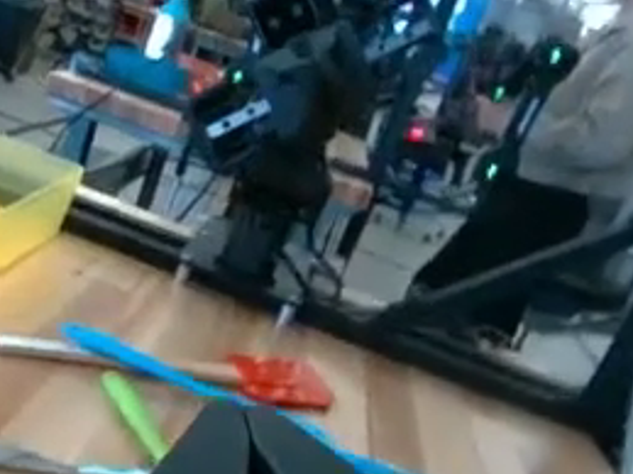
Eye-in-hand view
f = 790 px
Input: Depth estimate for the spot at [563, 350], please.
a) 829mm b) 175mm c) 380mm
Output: a) 829mm
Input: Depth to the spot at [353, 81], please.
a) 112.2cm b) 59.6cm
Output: b) 59.6cm
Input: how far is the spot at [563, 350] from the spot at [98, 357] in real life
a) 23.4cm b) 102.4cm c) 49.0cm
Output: c) 49.0cm
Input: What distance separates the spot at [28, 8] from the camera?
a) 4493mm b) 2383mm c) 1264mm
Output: a) 4493mm
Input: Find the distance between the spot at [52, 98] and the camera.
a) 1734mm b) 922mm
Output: a) 1734mm
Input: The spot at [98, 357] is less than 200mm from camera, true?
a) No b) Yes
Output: a) No
